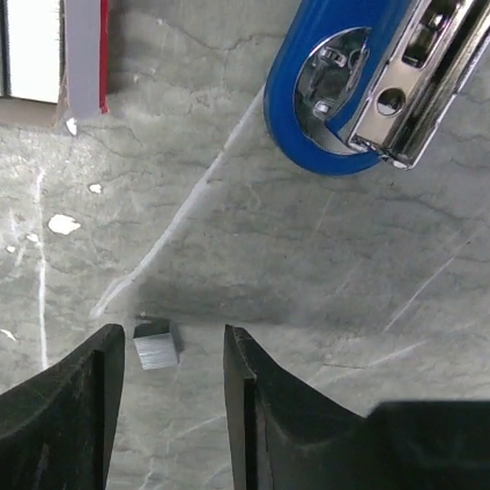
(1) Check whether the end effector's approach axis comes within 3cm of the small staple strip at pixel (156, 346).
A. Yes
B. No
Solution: A. Yes
